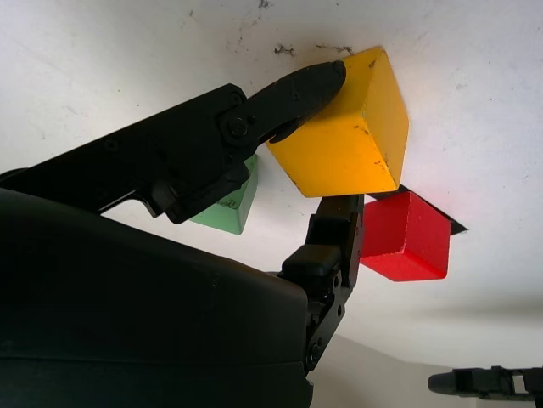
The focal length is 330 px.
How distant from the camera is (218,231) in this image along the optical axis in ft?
1.41

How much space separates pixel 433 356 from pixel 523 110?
83.8 centimetres

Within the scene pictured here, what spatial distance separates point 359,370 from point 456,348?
423 mm

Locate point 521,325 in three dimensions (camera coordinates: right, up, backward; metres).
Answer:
(0.311, -0.154, -0.423)

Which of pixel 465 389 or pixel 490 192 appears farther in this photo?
pixel 465 389

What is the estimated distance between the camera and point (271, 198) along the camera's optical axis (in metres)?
0.31

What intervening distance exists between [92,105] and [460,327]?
0.57 metres

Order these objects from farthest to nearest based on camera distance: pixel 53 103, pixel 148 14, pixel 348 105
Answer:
pixel 53 103 → pixel 148 14 → pixel 348 105

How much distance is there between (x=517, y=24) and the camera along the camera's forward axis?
0.407 feet

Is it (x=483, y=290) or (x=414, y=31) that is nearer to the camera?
(x=414, y=31)

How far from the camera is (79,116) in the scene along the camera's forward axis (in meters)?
0.27

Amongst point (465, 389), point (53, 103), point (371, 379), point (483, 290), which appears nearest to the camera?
point (53, 103)

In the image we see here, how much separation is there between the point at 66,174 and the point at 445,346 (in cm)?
77.1

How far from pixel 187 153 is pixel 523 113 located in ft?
0.52

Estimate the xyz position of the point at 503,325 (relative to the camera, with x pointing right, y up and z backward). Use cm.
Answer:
(30.2, -16.1, -44.4)

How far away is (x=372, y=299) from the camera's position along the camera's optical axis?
1.684ft

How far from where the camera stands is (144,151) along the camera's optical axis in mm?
77

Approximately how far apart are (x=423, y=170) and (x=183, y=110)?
17.3 centimetres

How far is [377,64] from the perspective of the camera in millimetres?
139

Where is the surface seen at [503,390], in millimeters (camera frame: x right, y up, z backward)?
(192, -158, -283)

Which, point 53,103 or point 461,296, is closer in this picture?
point 53,103

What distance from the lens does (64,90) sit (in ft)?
0.80

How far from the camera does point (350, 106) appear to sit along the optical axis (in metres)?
0.12
